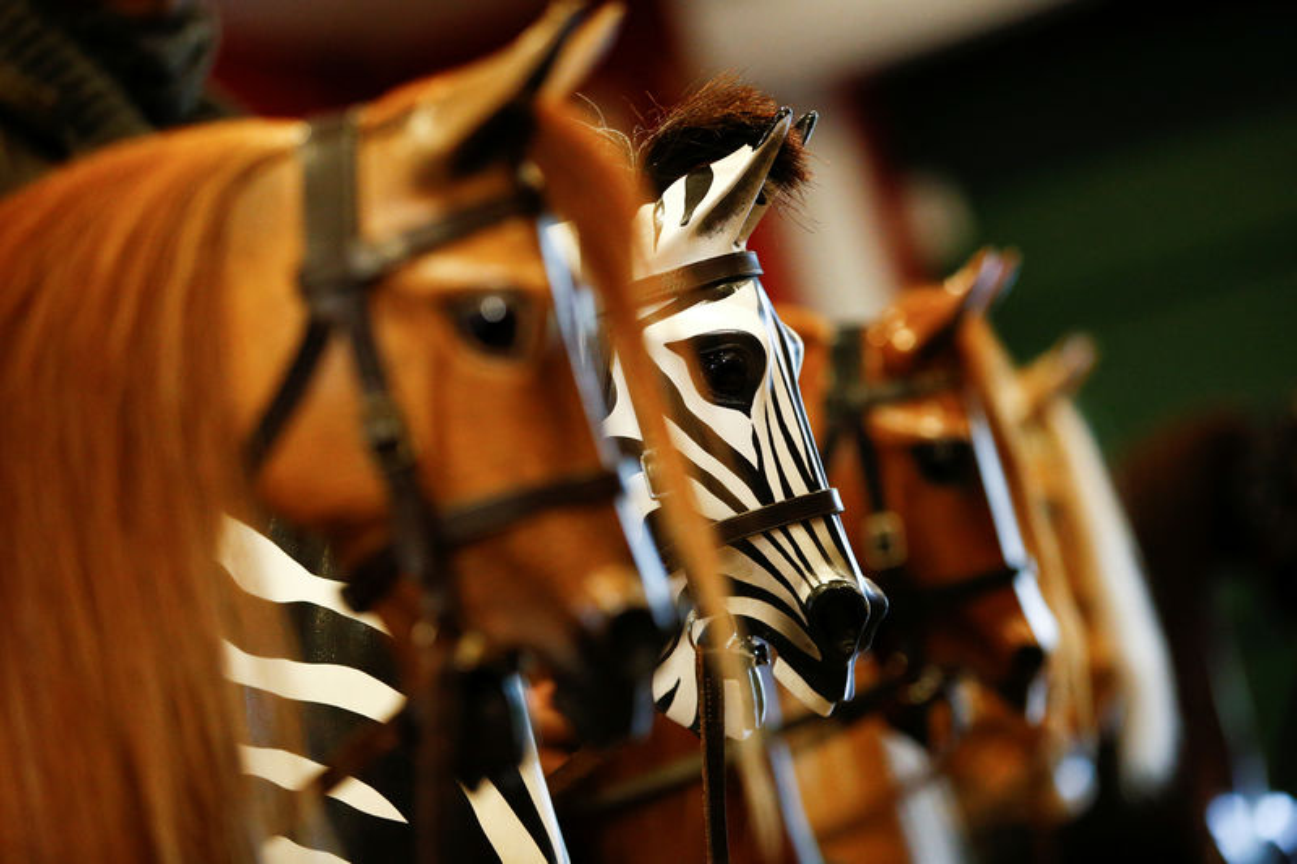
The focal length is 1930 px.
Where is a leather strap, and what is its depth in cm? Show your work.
Position in the image: (526, 506)
Endpoints: (441, 530), (620, 479)
Apparent size = √((620 − 441)² + (530 − 479)²) = 186 px
True size ≈ 8.5 cm
Depth = focal length × true size / apparent size = 1930 × 8.5 / 186 = 88.2 cm
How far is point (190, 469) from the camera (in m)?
0.894
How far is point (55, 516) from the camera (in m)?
0.900
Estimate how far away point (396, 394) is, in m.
0.889
